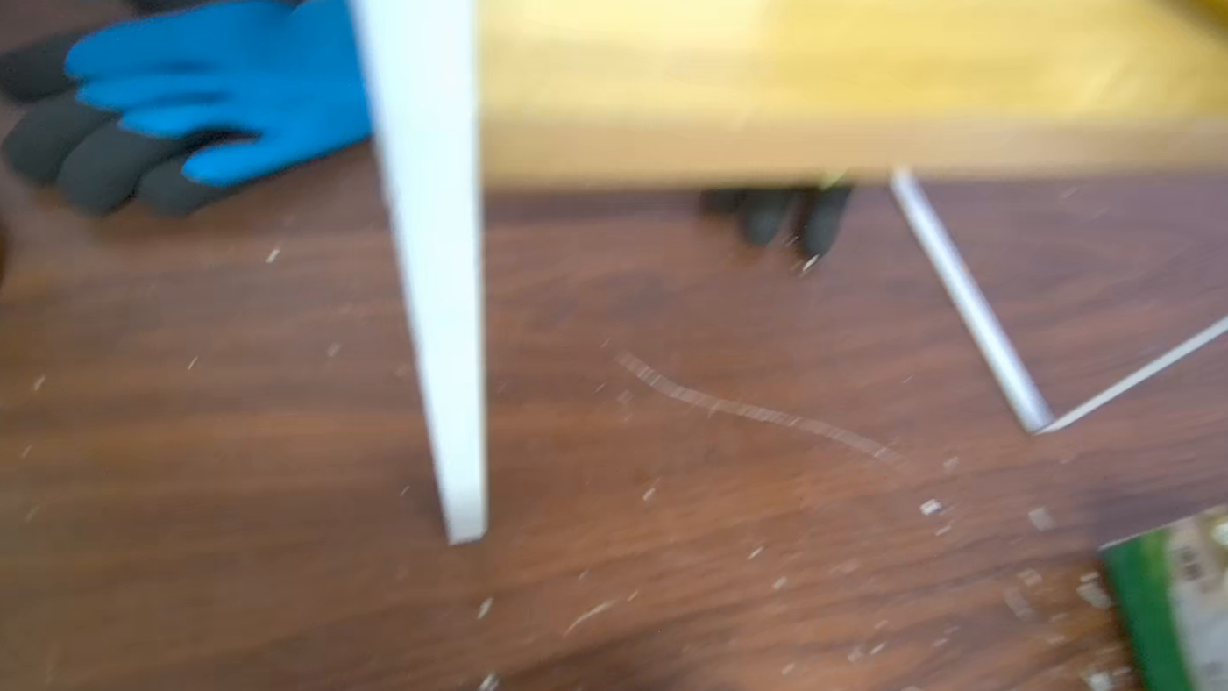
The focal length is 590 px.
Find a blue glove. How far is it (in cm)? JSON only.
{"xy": [194, 100], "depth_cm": 24.9}
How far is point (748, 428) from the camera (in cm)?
26.1
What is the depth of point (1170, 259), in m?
0.39
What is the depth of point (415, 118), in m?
0.07
